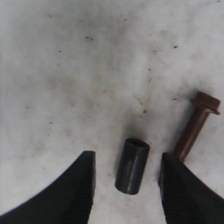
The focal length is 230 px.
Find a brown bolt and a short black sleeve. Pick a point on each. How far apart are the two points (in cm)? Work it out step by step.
Brown bolt: at (196, 125), depth ≈ 15.6 cm
Short black sleeve: at (132, 164), depth ≈ 15.6 cm
Difference in the image plane ≈ 5.1 cm
Depth difference = 15.6 − 15.6 = 0.0 cm
Distance = √(difference in the image plane² + depth difference²) = √(5.1² + 0.0²) = 5.1 cm
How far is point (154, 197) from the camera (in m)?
0.176
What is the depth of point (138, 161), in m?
0.156
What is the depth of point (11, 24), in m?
0.159
